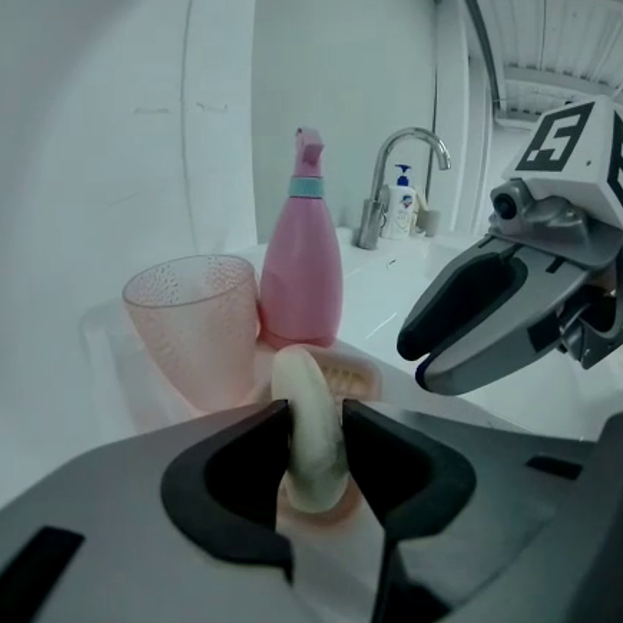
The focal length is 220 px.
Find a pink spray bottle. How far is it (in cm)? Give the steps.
Pixel: (301, 267)
Edge pixels: (271, 239), (337, 239)
Apparent size = 337 - 271 = 66 px
Physical size ≈ 5.4 cm
Depth = focal length * physical size / apparent size = 220 * 5.4 / 66 = 18.0 cm
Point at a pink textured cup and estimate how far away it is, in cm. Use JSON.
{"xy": [192, 317], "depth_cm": 9.1}
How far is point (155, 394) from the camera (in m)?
0.127
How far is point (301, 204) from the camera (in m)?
0.158
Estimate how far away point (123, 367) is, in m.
0.139
